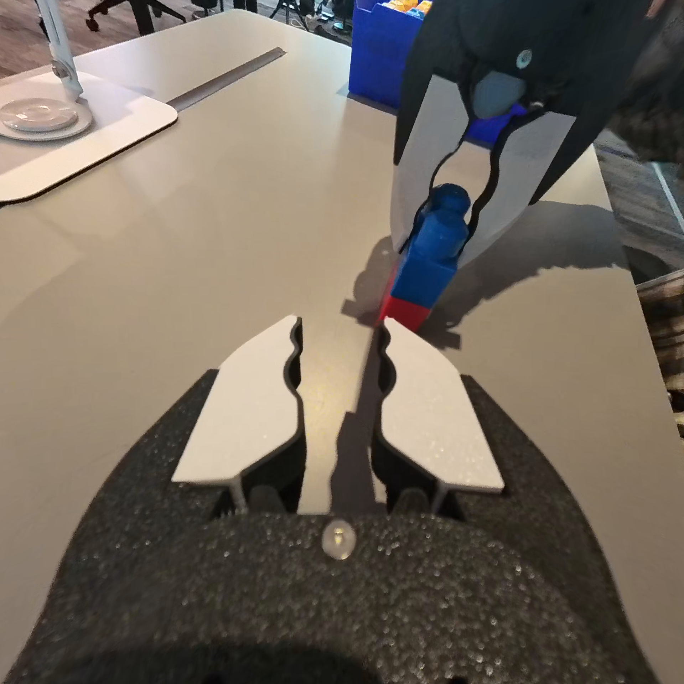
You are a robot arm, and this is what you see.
1. How far does the red block at 405,314 sit from the blue bin at 373,55? In m, please.
0.449 meters
2. How far does the blue block at 425,274 sit from the beige table at 222,240? In m, please.
0.184 meters
3. How far does point 482,131 sit from point 513,375? In m, please.
0.423 meters
4. How far does point 208,180 sit from point 272,572? In m, please.
0.348 meters
5. How far does point 222,453 sit from point 168,123? In m, please.
0.422 meters
